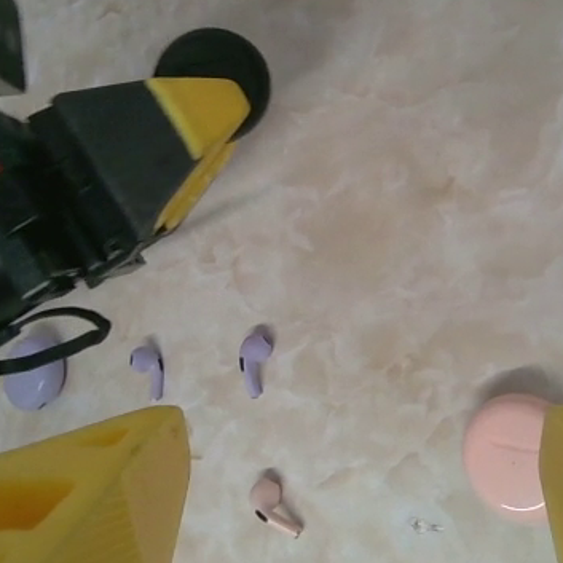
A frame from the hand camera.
The round pale pink charging case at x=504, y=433 lies roughly 182 millimetres from the fingertips.
